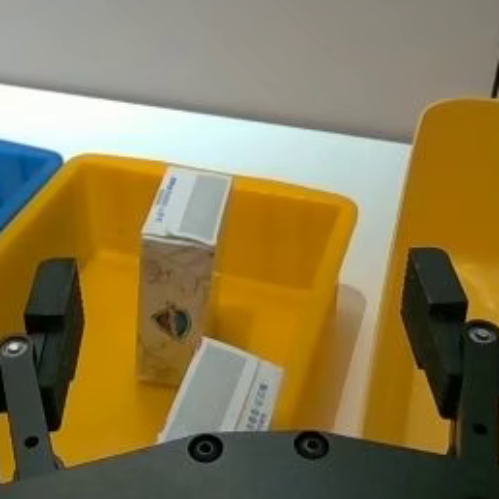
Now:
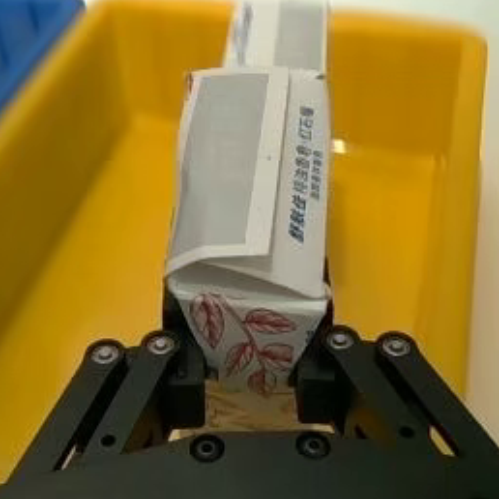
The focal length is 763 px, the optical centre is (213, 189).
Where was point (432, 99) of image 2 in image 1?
[322, 248]
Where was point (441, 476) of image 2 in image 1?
on the gripper
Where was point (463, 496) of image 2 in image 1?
on the gripper
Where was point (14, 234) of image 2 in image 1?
out of view
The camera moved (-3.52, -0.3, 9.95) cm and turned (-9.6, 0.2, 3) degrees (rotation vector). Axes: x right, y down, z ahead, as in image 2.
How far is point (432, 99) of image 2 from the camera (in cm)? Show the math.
In image 1: (322, 248)
Lens distortion: small
With the camera's turn undone = (322, 248) rotated by (9.6, -0.2, -3) degrees = (319, 114)
Parallax in x = 319 − 432 = -113 px
Pixels from centre = 319 − 213 = 106 px
Depth = (focal length × move right − pixels from centre × move ahead) / parallax = (763 × (-3.52) − 106 × 9.95) / (-113) = (-2685.76 − 1054.7) / (-113) = -3740.46 / (-113) = 33.1 cm
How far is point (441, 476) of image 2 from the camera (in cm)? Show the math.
In image 1: it moves with the camera, so can't triangulate
Depth ≈ 11.6 cm
